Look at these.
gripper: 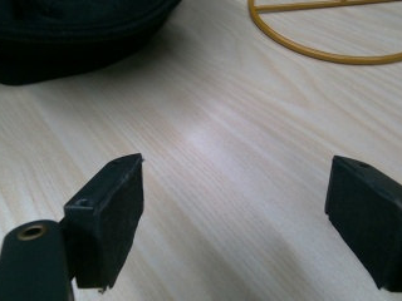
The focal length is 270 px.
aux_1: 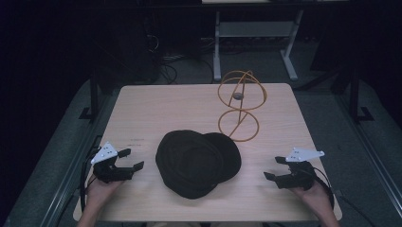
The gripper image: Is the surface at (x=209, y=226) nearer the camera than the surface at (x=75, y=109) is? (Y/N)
Y.
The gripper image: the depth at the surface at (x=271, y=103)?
That's 17.6 centimeters.
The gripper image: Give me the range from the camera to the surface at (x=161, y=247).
It's roughly 13.0 centimeters from the lens.
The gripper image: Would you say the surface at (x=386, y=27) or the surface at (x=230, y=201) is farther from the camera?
The surface at (x=386, y=27) sits farther back.
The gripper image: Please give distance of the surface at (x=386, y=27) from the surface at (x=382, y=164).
About 13.6 centimeters.
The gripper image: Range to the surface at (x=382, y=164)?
About 14.6 centimeters from the camera.
